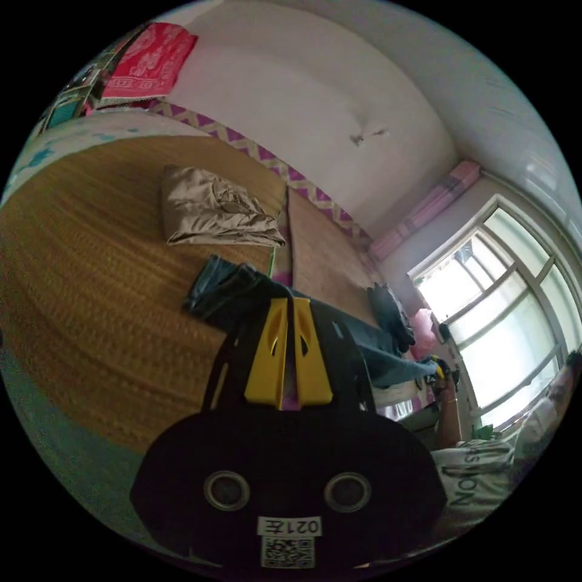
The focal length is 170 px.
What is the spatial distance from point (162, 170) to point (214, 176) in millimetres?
210

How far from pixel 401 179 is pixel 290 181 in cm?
130.5

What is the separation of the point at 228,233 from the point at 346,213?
1.846 metres

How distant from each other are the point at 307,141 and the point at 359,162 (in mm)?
585

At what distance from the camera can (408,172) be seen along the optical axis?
4.599 feet

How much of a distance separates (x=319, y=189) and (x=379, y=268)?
1.188 meters

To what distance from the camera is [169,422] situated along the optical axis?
0.154m

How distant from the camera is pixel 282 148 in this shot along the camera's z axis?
132.2 cm

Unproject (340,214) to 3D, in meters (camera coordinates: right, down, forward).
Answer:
(0.566, -0.983, 1.876)

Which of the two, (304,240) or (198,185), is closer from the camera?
(198,185)

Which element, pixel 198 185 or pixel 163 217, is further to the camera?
pixel 198 185

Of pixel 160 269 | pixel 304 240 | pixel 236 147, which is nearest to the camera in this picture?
pixel 160 269

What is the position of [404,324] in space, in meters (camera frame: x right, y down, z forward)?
(0.658, 0.163, 0.884)

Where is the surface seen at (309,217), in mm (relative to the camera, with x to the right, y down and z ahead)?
(126, -600, 1230)

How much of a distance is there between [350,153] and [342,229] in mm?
892

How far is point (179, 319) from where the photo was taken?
253mm

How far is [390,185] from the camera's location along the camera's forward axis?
5.115 feet

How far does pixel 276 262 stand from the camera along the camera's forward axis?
0.585 m

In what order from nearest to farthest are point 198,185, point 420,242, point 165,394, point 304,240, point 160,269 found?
point 165,394 < point 160,269 < point 198,185 < point 304,240 < point 420,242

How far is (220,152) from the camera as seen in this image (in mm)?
895

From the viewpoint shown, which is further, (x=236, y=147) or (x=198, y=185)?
(x=236, y=147)

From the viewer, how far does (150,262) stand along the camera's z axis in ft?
0.849

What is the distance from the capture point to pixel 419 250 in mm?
1619
